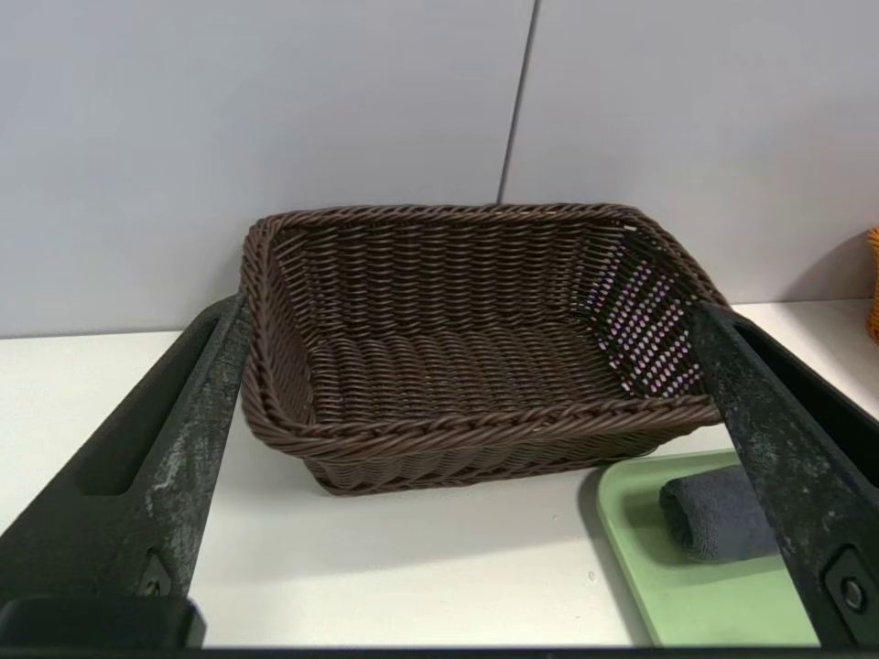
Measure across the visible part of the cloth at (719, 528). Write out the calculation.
Real span: about 4.9 cm
Opposite edges: (705, 472), (728, 562)
Span in the image = sqrt((728 - 705)^2 + (562 - 472)^2) = 93 px
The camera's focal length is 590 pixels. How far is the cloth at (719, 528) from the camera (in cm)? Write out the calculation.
Depth = focal length * real span / span in the image = 590 * 4.9 / 93 = 31.1 cm
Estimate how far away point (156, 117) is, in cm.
35.2
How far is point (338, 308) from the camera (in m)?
0.441
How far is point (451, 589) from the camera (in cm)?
32.5
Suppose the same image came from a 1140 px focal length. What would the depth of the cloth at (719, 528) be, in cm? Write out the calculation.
Depth = focal length * real span / span in the image = 1140 * 4.9 / 93 = 60.1 cm
